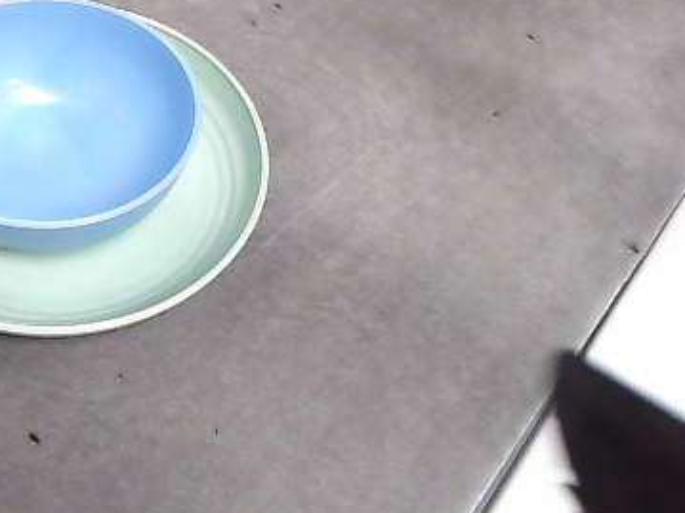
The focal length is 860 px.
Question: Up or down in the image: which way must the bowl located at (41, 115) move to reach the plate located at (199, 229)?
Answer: Down

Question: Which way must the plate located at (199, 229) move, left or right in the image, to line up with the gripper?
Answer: Right

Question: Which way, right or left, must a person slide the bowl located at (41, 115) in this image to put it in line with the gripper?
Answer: Right

